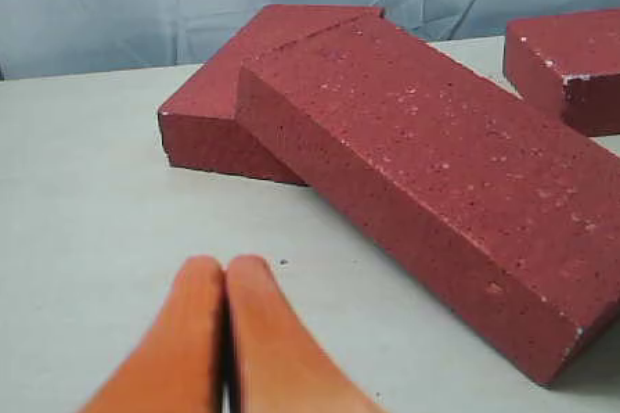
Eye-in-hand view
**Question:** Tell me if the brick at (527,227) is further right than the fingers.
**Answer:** yes

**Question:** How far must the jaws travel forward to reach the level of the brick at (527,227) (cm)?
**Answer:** 19.6cm

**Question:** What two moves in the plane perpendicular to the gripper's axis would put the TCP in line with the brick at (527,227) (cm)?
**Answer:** right 15.0cm and down 9.1cm

